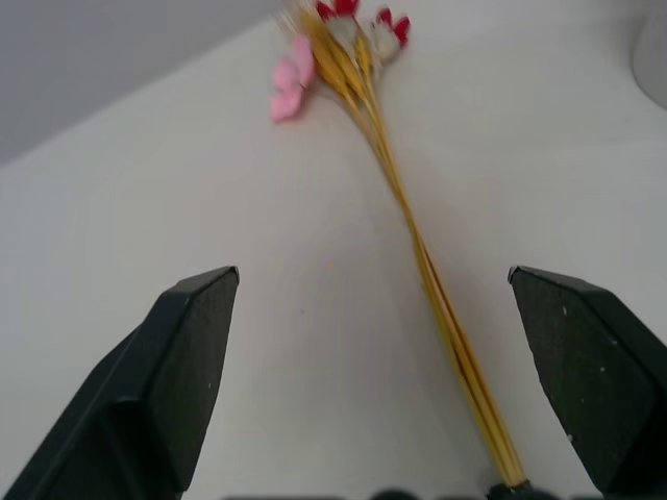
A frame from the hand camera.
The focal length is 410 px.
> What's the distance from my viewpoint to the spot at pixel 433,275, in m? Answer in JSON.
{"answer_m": 0.182}
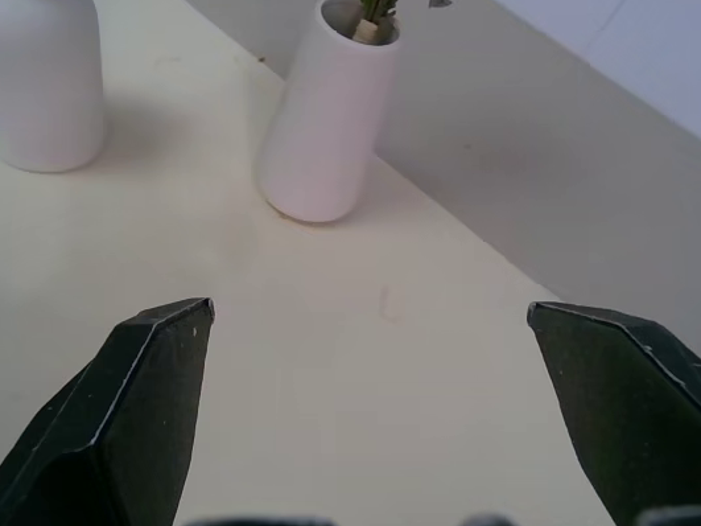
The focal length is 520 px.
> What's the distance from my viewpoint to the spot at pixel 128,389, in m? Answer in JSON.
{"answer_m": 0.064}
